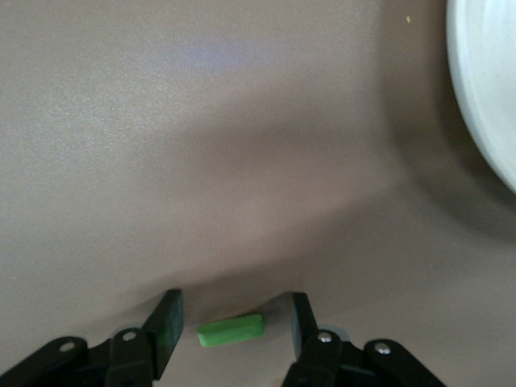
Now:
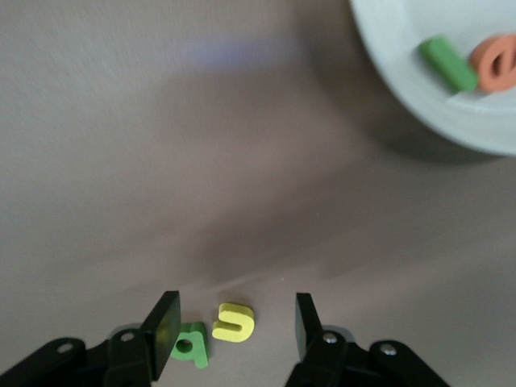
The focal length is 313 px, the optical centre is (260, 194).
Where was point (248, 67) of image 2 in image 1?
[333, 135]
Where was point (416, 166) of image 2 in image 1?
[503, 244]
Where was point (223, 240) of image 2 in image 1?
[287, 319]
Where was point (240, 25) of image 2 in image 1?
[329, 94]
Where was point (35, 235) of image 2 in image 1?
[78, 306]
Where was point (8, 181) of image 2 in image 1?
[60, 244]
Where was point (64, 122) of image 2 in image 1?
[131, 183]
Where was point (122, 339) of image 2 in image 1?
on the gripper
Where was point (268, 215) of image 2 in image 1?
[339, 293]
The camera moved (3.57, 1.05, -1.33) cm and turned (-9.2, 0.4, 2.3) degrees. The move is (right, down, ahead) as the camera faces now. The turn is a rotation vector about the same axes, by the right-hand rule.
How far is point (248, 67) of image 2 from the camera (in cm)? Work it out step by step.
Match in image 1: (333, 135)
Lens distortion: small
Without the rotation = (333, 135) rotated by (9.2, -0.4, -2.3) degrees = (330, 78)
Shift in x = 330 - 248 = 82 px
Pixels from centre = 330 - 260 = 70 px
Depth = (focal length * move right - pixels from centre * move ahead) / shift = (313 * 3.57 - 70 * (-1.33)) / 82 = (1117.41 - (-93.1)) / 82 = 1210.51 / 82 = 14.8 cm
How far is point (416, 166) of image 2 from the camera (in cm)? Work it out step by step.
Match in image 1: (503, 244)
Lens distortion: small
Without the rotation = (503, 244) rotated by (9.2, -0.4, -2.3) degrees = (498, 184)
Shift in x = 498 - 416 = 82 px
Pixels from centre = 498 - 260 = 238 px
Depth = (focal length * move right - pixels from centre * move ahead) / shift = (313 * 3.57 - 238 * (-1.33)) / 82 = (1117.41 - (-316.54)) / 82 = 1433.95 / 82 = 17.5 cm
